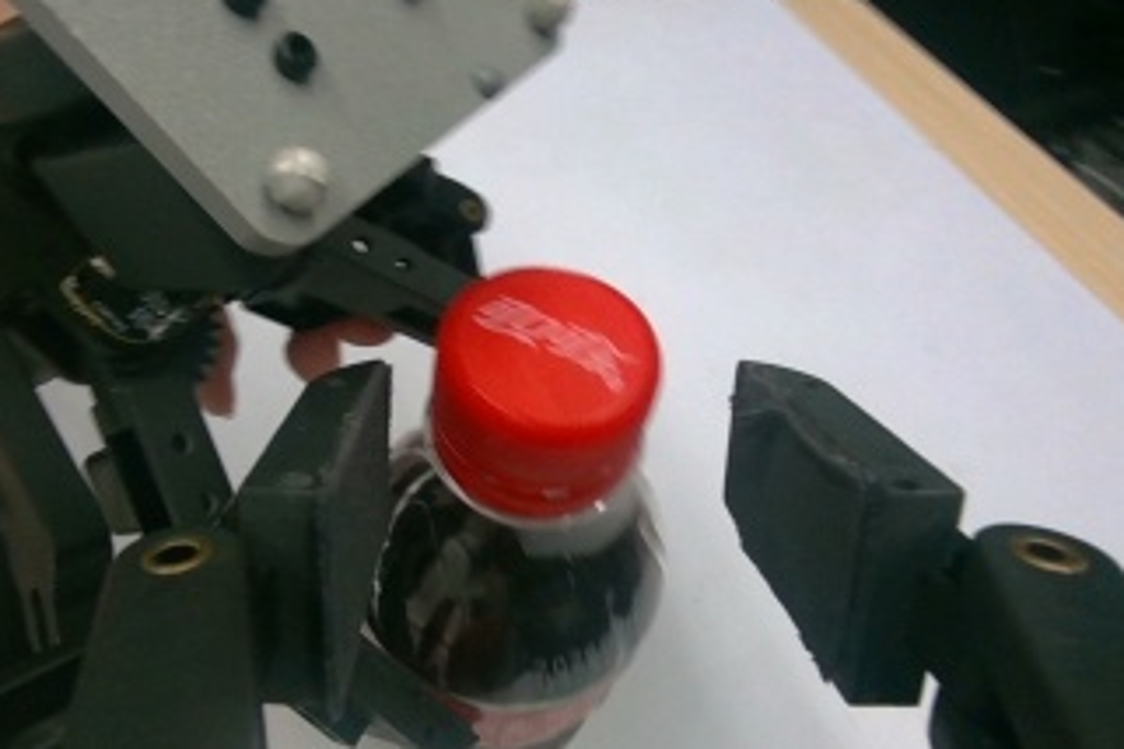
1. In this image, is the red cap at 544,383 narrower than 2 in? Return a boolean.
true
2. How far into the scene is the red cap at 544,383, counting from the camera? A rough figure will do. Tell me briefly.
Maybe 3 in.
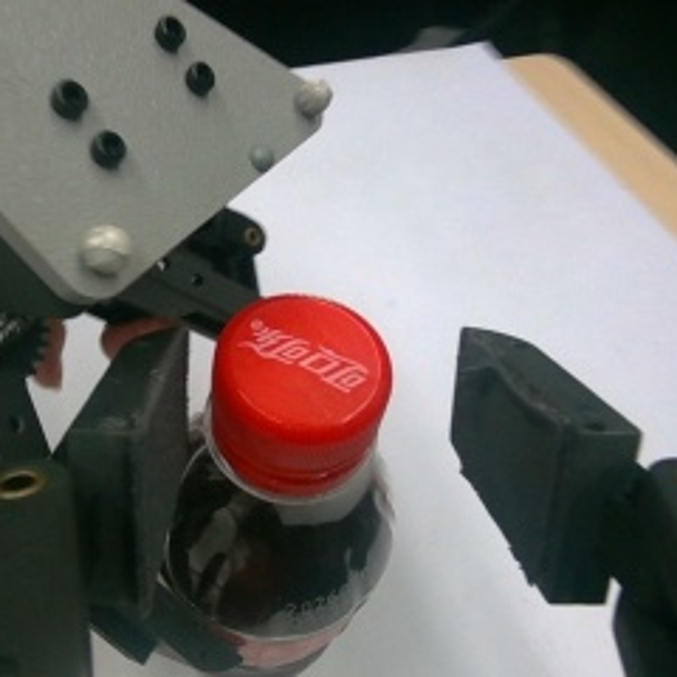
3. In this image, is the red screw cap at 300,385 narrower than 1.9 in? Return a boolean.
true
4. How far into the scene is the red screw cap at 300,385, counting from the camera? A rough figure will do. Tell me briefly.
Maybe 3 in.
